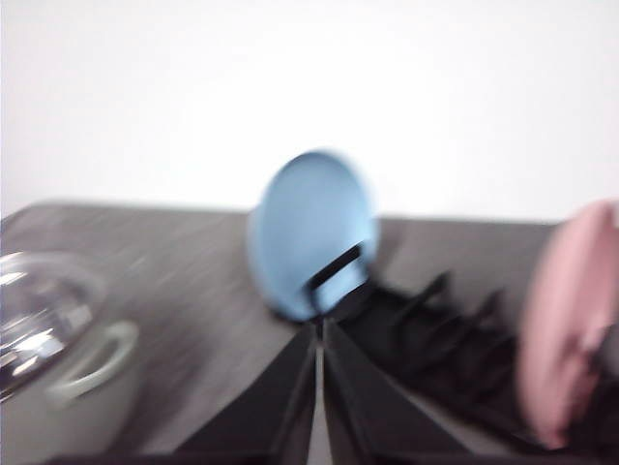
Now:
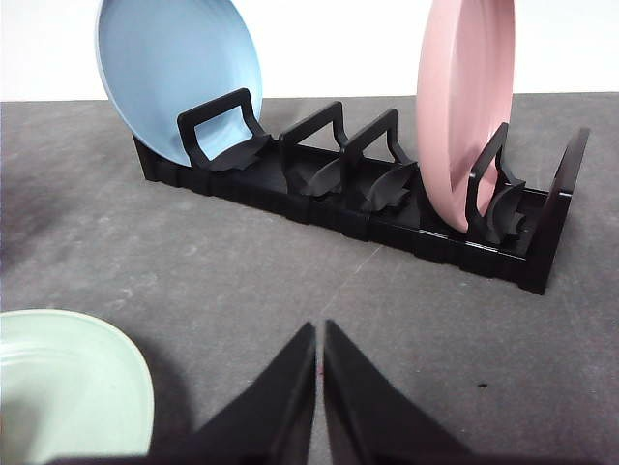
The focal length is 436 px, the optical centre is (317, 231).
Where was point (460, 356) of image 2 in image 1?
out of view
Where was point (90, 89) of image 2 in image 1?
[224, 202]
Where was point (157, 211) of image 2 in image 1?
hidden
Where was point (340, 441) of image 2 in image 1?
on the gripper
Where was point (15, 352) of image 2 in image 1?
out of view
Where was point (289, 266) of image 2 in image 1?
hidden
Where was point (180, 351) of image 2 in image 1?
out of view
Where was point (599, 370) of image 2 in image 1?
out of view
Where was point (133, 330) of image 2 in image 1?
out of view
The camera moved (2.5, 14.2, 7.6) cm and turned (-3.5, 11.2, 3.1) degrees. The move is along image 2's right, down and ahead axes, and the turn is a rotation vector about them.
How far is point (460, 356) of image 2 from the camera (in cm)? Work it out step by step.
Same point in image 1: out of view, so can't triangulate
Depth by eye: about 26.2 cm
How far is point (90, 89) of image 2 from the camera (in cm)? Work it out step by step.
Same point in image 1: (224, 202)
Lens distortion: small
Without the rotation = (224, 202) rotated by (3.5, -11.2, -3.1) degrees = (127, 180)
Disparity in y = 180 - 89 = 91 px
Pixels from centre = 180 - 231 = -51 px
Depth = (focal length * move down - pixels from centre * move ahead) / disparity = (436 * 14.2 - (-51) * 7.6) / 91 = (6191.2 - (-387.6)) / 91 = 6578.8 / 91 = 72.3 cm
